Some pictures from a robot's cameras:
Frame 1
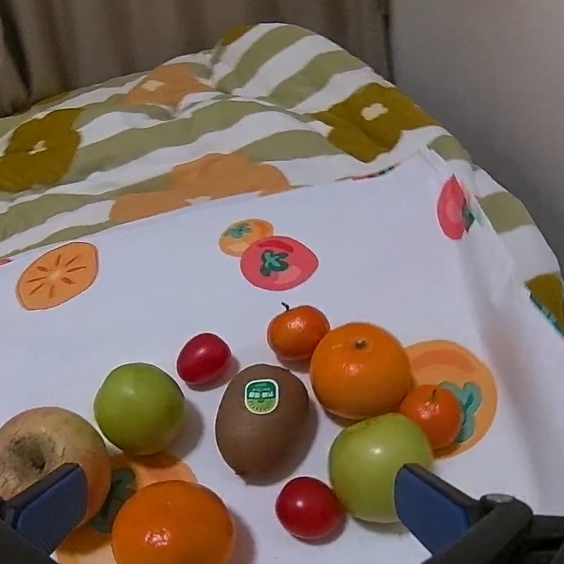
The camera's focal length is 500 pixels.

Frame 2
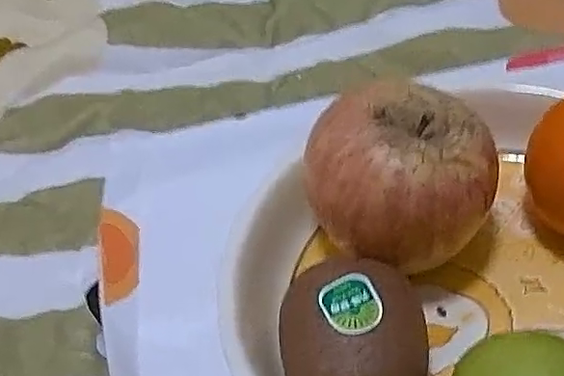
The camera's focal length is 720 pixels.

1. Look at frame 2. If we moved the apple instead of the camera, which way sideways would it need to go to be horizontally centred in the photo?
Left.
